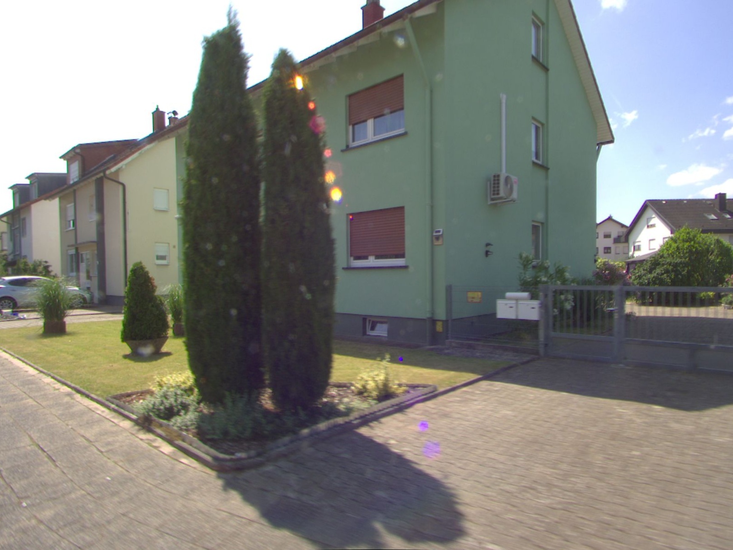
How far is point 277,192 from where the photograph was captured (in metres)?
4.12

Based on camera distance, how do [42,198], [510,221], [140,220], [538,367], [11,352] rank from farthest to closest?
1. [42,198]
2. [140,220]
3. [510,221]
4. [11,352]
5. [538,367]

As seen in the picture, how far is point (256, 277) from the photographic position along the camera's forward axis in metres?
4.53

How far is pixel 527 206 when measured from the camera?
38.7 feet

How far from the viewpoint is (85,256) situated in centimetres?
2514

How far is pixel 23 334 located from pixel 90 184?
15.8 metres

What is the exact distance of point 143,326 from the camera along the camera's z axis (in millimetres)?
8408

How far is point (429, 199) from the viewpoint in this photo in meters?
9.10

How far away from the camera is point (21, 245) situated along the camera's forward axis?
3527cm

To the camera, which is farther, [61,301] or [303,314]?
[61,301]

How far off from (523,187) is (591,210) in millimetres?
5653

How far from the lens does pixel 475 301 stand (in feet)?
27.9

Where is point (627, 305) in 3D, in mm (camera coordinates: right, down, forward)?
(3994, 452, 6829)

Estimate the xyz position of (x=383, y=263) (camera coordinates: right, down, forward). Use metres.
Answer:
(0.38, -0.25, 10.28)

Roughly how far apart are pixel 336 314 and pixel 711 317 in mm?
15270

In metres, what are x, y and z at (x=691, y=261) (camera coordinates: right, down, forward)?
(14.66, -0.56, 20.15)

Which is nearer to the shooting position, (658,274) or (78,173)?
(658,274)

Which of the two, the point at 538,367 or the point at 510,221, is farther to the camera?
the point at 510,221

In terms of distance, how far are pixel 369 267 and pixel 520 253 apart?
4.07 m

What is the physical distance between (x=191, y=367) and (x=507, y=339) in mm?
6401

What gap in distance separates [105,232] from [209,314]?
74.8ft

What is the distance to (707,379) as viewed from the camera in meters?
5.99

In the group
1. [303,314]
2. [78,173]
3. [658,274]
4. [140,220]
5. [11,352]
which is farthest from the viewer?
[78,173]
